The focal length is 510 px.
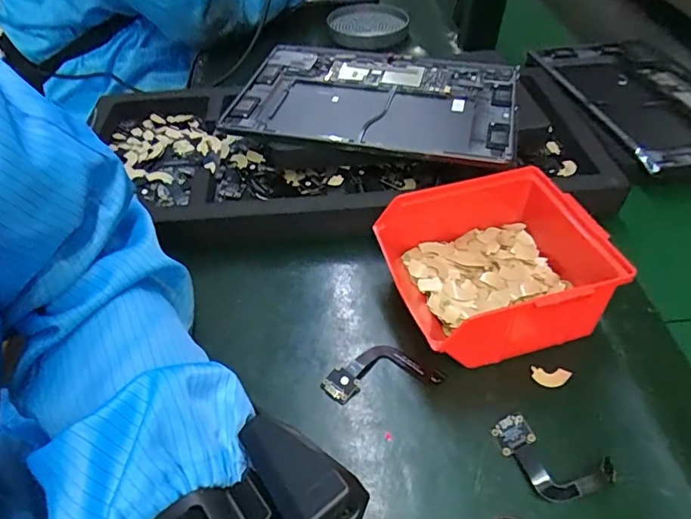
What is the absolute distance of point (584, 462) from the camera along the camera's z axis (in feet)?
0.951

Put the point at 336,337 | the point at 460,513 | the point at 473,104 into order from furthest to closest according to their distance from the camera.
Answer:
the point at 473,104 > the point at 336,337 > the point at 460,513

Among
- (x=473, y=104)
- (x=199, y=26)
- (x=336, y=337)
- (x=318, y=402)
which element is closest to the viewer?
(x=318, y=402)

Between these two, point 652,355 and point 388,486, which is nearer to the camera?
point 388,486

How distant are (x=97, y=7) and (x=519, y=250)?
609mm

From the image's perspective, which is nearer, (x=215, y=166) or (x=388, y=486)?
(x=388, y=486)

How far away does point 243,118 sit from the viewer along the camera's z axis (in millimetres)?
465

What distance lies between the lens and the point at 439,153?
16.50 inches

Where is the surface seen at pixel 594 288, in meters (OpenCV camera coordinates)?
(0.146, 0.017, 0.298)

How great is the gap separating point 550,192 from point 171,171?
33.5 cm

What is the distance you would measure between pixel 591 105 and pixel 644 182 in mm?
126

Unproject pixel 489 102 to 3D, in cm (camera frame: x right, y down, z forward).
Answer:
(13.6, -14.8, 47.8)

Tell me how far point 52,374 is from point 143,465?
10.1cm

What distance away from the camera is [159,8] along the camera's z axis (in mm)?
621

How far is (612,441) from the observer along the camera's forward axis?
0.985ft

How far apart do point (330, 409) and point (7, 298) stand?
19.6cm

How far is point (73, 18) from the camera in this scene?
0.664 meters

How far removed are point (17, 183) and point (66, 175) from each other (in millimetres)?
25

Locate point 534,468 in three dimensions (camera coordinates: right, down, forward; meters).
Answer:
(0.106, 0.118, 0.286)

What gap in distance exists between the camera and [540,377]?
0.333 meters

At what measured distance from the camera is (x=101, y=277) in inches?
11.64

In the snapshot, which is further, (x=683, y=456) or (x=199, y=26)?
(x=199, y=26)

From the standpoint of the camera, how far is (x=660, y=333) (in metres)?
0.357
